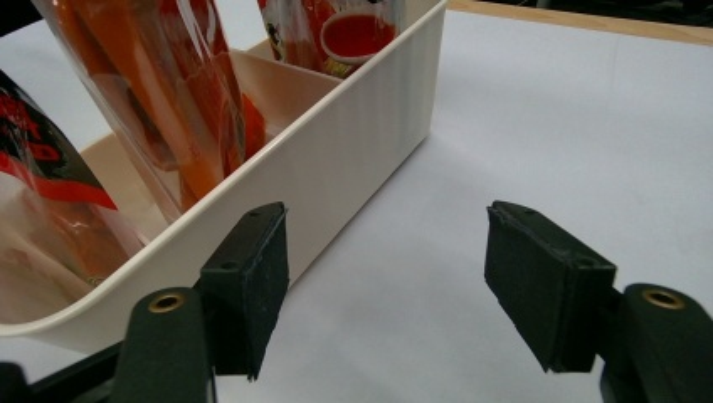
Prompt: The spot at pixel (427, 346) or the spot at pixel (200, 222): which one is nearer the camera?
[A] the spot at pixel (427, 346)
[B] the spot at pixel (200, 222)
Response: B

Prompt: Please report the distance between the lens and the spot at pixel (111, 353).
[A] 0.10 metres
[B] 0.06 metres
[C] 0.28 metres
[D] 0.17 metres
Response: B

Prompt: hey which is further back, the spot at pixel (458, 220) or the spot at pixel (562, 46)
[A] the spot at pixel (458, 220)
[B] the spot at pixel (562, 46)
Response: B

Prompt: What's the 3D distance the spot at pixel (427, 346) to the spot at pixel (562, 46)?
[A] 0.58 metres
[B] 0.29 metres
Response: B

